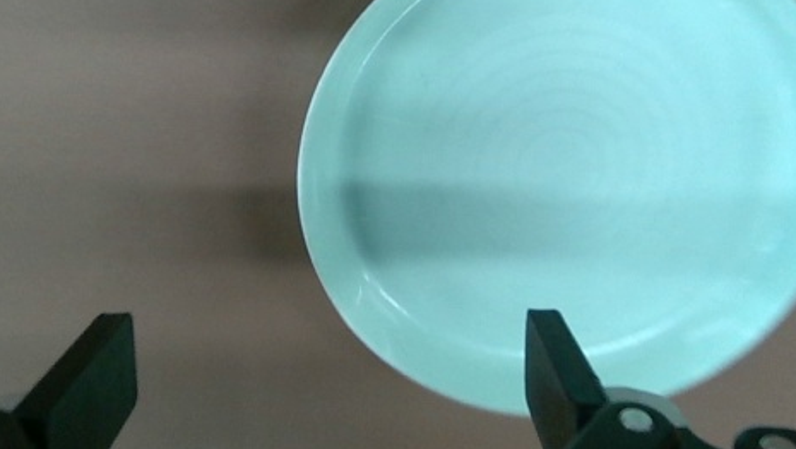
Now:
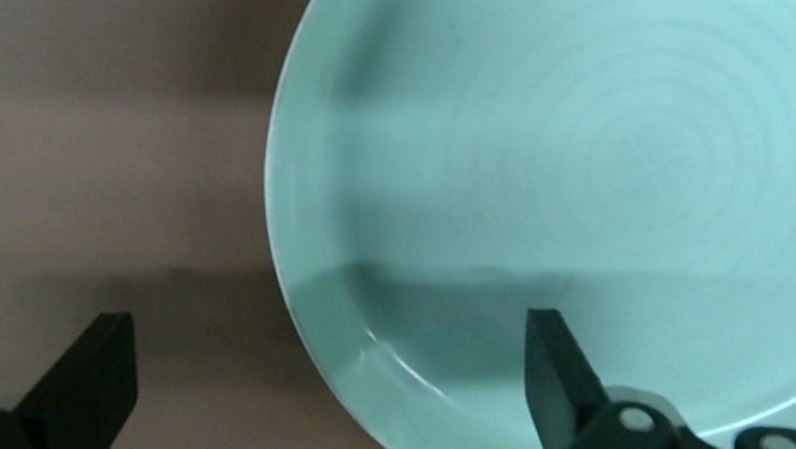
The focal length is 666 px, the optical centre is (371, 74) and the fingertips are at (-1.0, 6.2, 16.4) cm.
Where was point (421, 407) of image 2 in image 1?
[408, 332]
